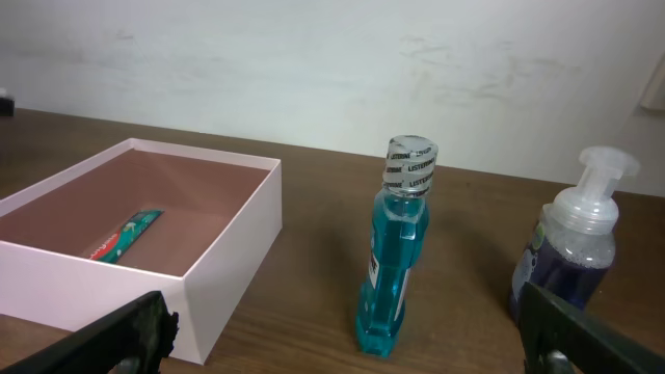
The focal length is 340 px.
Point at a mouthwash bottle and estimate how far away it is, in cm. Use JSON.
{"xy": [400, 217], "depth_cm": 21.2}
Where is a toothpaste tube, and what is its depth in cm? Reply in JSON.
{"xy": [116, 244], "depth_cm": 35.7}
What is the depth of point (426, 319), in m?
0.311
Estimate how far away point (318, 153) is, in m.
0.629
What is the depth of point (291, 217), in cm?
44.3
